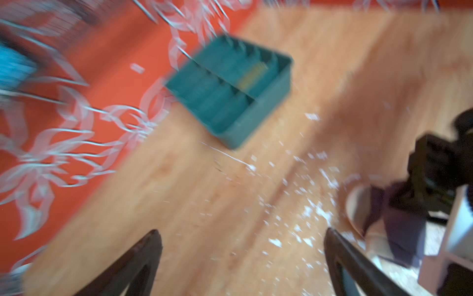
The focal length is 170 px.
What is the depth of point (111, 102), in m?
0.463
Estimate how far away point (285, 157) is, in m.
0.351
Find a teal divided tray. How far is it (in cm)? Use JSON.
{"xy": [230, 85], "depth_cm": 41.9}
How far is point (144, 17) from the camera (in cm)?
43.8
